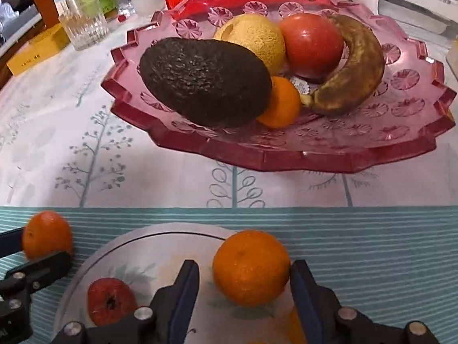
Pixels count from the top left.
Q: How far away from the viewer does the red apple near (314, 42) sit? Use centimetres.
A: Around 16.7 centimetres.
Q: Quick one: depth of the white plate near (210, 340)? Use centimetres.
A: Its depth is about 12.7 centimetres.
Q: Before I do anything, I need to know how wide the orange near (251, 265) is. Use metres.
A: It's about 0.038 metres across.
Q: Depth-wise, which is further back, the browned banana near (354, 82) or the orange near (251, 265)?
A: The browned banana is further.
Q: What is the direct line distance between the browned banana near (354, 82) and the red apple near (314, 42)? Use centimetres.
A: Around 4.8 centimetres.
